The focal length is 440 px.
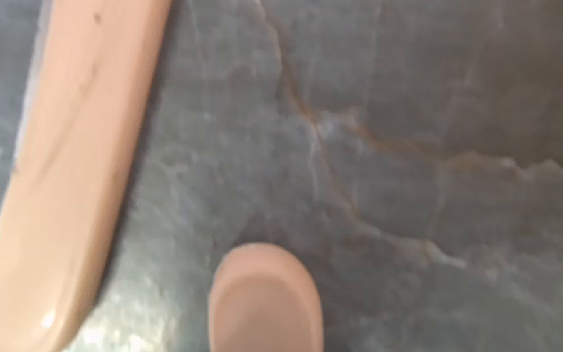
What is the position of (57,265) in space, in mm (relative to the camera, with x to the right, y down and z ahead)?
(-44, 16, 85)

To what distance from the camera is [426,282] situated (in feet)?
0.304

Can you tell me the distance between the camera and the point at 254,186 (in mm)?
88

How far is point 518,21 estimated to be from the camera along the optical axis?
0.082 m

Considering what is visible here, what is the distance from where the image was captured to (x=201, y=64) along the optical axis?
8.3cm

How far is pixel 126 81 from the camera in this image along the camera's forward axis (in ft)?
0.261

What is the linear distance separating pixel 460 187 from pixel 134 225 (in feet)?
0.215

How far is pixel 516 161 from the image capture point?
88 millimetres

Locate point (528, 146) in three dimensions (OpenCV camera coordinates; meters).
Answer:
(0.047, -0.006, 0.087)

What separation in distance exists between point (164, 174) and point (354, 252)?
0.135 ft

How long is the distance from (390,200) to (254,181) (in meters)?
0.027

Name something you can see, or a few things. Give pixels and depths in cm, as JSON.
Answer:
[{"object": "peach-pink fruit knife", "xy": [264, 307], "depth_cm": 8.3}, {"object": "bench", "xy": [479, 3], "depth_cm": 8.2}]

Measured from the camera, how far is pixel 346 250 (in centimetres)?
9.1

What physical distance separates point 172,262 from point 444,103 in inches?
2.42

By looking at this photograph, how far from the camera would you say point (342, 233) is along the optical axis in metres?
0.090
